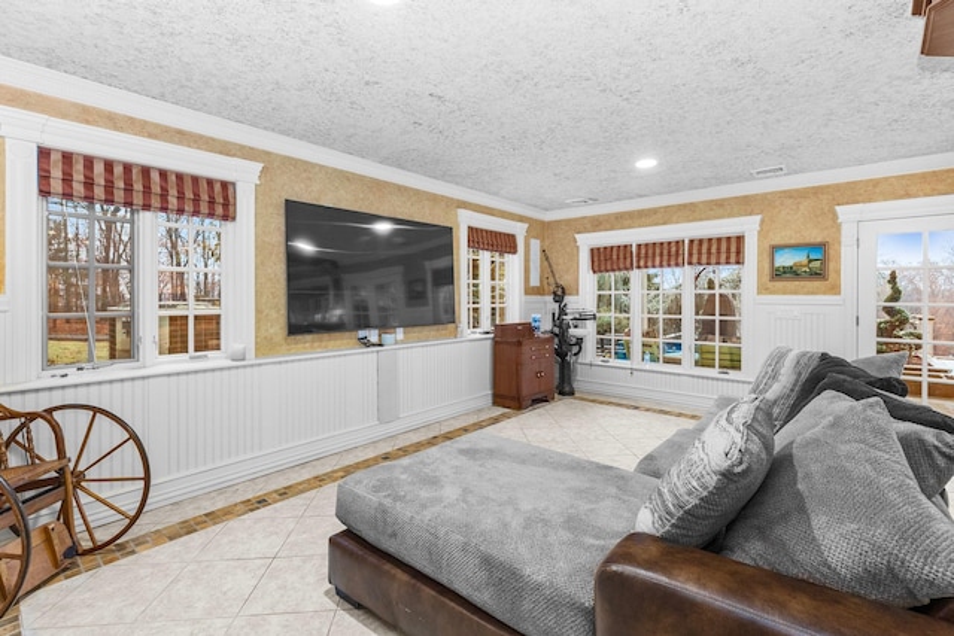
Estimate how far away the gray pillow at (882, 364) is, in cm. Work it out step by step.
Endpoints: (850, 361), (908, 354)
True span ≈ 29.7 cm
Apparent span = √((908 − 850)² + (361 − 354)²) = 58 px
Focal length ≈ 450 px
Distance from the camera = focal length × true span ÷ apparent span = 450 × 29.7 ÷ 58 = 230.4 cm
